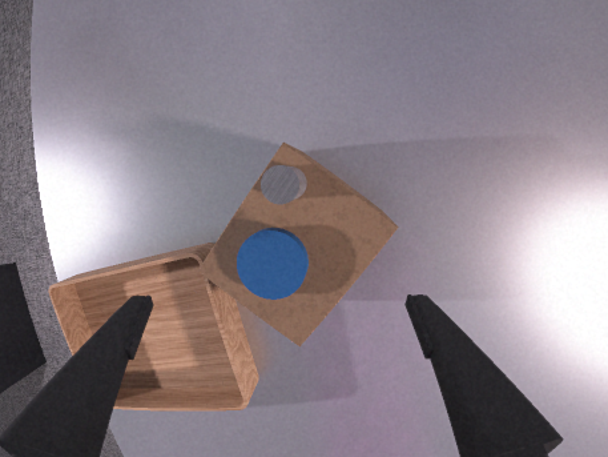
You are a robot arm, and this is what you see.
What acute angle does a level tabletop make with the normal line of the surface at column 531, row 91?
90 degrees
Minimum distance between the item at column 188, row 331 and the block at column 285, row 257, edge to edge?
0.012 m
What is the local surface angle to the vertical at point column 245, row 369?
0 degrees
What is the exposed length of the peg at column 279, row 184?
0.022 m
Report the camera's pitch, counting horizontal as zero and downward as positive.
79 degrees
